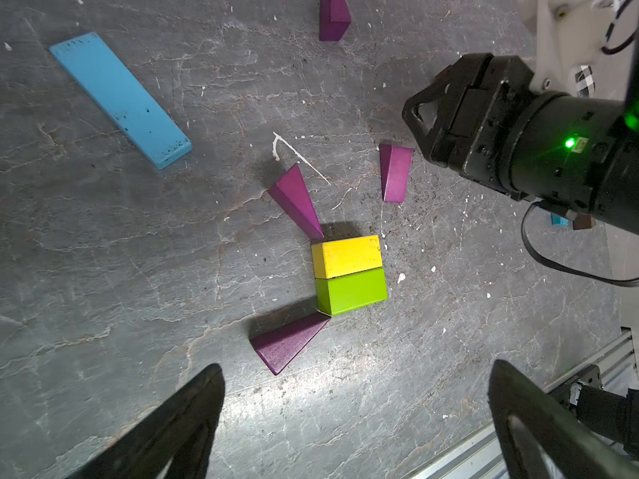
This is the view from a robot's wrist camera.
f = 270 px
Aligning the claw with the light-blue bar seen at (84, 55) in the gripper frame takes 7.0 inches left and 4.1 inches up.
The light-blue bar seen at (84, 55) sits 9.8 inches from the gripper's fingertips.
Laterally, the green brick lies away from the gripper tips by 0.2 inches left.
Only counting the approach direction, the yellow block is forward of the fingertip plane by 5.7 inches.
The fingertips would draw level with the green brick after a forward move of 5.0 inches.
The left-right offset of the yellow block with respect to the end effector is 0.1 inches left.
